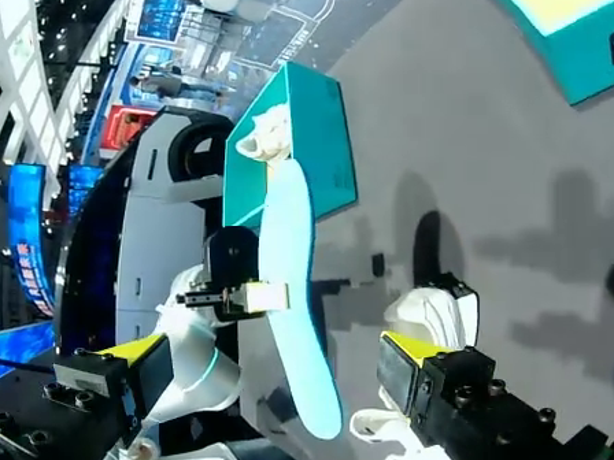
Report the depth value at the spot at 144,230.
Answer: 235.0 cm
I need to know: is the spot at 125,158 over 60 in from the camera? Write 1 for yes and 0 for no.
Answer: 1
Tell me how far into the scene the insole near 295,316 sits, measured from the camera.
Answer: 23.1 cm
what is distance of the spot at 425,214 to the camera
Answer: 41.5 cm
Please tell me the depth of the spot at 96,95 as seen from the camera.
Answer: 503.7 cm
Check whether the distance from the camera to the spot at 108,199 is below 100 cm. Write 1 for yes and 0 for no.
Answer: 0
